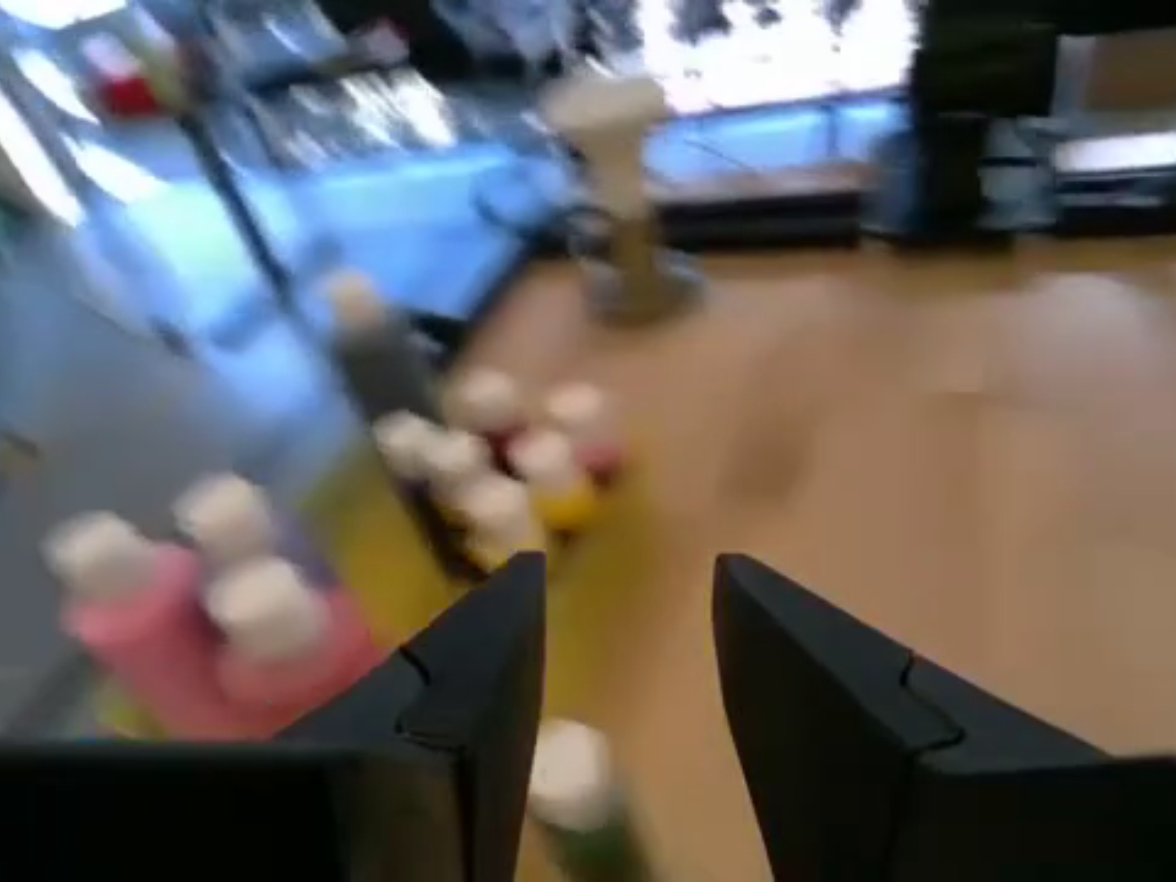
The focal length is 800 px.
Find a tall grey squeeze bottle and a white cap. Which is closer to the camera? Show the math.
Tall grey squeeze bottle: at (385, 368), depth ~ 42.3 cm
White cap: at (572, 770), depth ~ 24.7 cm
Compare the depths: 24.7 < 42.3
Closer to the camera: white cap
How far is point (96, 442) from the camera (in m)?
2.425
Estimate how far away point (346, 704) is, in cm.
6.4
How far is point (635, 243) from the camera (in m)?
0.617
